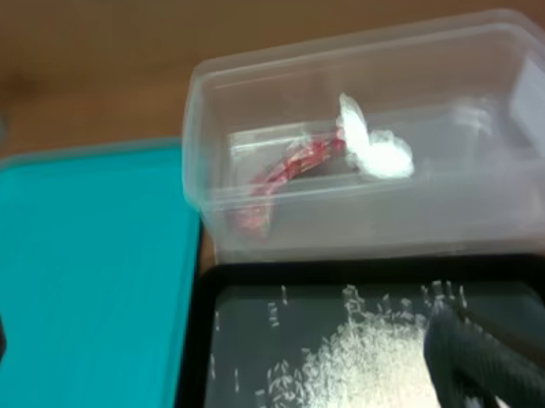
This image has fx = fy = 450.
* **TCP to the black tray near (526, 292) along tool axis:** 18.4 centimetres
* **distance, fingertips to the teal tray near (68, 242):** 41.0 centimetres
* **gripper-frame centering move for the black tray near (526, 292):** 23.1 centimetres to the right, 15.2 centimetres down
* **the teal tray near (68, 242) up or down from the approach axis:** down
